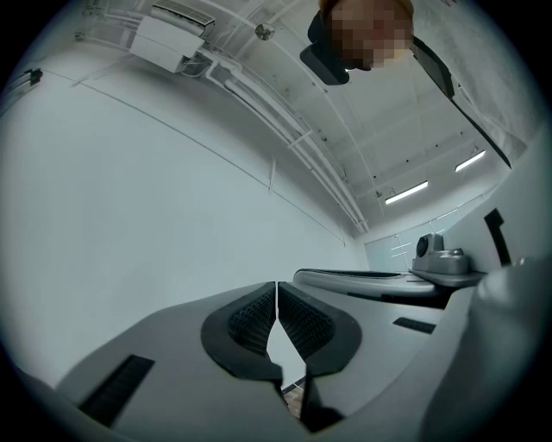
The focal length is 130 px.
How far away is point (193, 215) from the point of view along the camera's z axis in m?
0.694

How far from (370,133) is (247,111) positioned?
2.072 meters

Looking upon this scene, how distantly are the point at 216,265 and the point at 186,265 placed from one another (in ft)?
0.545

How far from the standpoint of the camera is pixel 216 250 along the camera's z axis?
28.74 inches

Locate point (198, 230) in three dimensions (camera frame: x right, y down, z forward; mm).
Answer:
(-440, 57, 692)

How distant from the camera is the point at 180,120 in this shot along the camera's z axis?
74.2 cm

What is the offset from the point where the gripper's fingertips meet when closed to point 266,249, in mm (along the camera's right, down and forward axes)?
(-79, 168, 905)

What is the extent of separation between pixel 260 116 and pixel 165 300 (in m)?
1.554

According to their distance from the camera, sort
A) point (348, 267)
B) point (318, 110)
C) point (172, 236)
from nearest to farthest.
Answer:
point (172, 236), point (318, 110), point (348, 267)

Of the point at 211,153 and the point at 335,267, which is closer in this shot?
the point at 211,153

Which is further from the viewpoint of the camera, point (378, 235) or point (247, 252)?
point (378, 235)

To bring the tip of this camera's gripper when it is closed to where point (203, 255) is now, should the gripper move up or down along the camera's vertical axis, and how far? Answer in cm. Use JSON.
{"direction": "down", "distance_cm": 13.8}

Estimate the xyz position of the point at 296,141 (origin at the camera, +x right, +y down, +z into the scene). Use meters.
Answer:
(0.225, -0.847, 1.247)

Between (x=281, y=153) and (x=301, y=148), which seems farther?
(x=281, y=153)

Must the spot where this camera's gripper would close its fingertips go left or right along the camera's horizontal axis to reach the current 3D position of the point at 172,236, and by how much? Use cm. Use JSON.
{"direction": "left", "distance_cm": 54.5}

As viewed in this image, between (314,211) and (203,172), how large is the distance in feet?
4.920

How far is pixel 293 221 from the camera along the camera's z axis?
140.2 cm

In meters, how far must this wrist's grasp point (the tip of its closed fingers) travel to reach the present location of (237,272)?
0.765

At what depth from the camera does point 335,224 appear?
2408 millimetres

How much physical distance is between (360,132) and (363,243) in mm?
2693

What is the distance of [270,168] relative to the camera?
140.1cm

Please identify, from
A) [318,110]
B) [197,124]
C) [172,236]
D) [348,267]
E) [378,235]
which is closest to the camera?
[172,236]

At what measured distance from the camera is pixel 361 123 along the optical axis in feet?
5.331

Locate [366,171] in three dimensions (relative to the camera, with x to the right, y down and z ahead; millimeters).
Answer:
(1985, -1076, 2383)

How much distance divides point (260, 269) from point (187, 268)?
0.485 m

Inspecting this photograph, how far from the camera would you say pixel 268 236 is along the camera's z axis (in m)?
1.077

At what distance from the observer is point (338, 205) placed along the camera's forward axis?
296.4 cm
